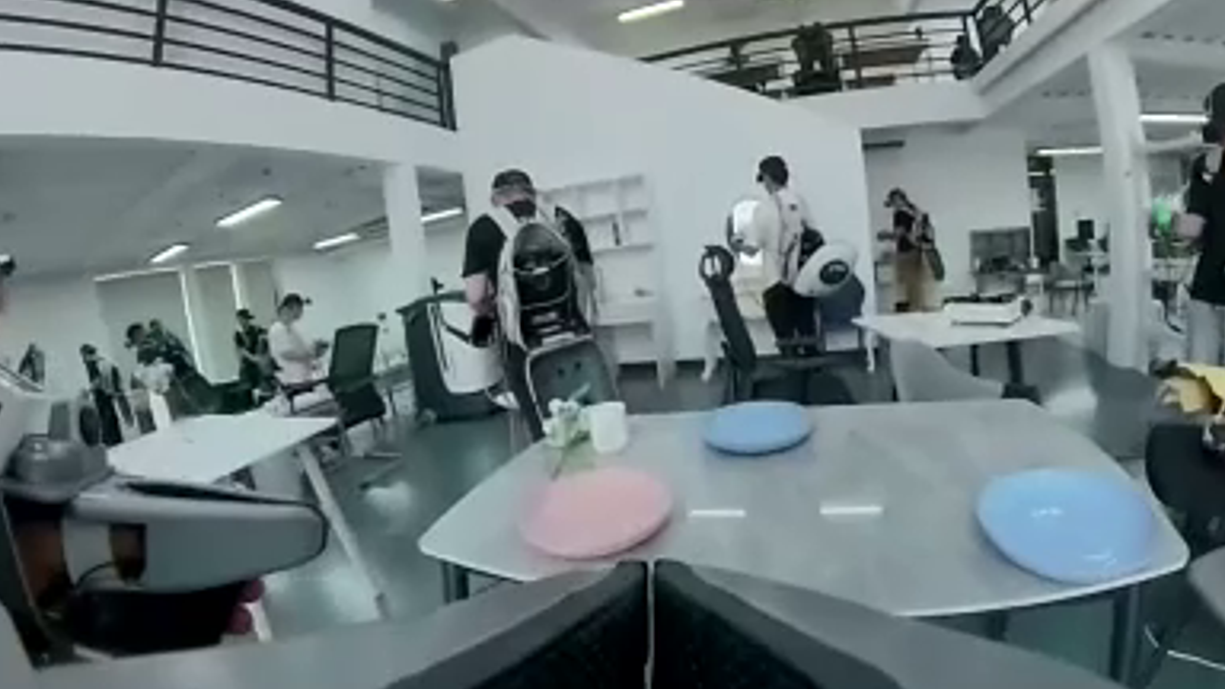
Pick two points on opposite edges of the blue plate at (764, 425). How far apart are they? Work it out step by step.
Actual span ≈ 22.3 cm
Opposite edges: (706, 429), (808, 429)
Apparent span = 808 − 706 = 102 px
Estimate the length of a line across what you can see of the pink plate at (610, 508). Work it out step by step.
Actual span ≈ 26.1 cm
Opposite edges: (521, 529), (671, 499)
Apparent span = √((671 − 521)² + (529 − 499)²) = 153 px
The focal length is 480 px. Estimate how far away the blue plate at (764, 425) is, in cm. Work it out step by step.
Depth = focal length × actual span / apparent span = 480 × 22.3 / 102 = 104.9 cm
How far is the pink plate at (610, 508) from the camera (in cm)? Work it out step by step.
Depth = focal length × actual span / apparent span = 480 × 26.1 / 153 = 81.9 cm
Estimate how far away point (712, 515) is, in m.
0.74
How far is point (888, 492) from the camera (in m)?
0.71
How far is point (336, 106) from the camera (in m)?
3.36
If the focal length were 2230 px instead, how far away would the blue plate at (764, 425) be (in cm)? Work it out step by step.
Depth = focal length × actual span / apparent span = 2230 × 22.3 / 102 = 487.5 cm
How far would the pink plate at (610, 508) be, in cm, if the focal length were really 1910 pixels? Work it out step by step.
Depth = focal length × actual span / apparent span = 1910 × 26.1 / 153 = 325.8 cm
